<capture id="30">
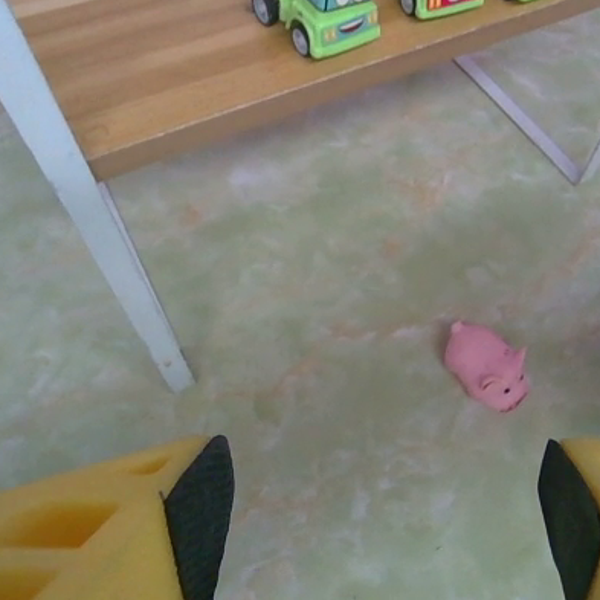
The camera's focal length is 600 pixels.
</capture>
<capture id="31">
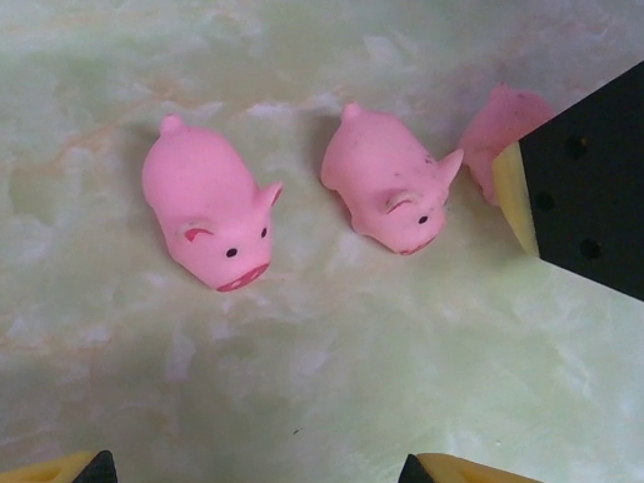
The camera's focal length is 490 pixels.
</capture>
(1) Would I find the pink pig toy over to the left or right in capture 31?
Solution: left
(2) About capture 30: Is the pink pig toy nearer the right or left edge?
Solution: right
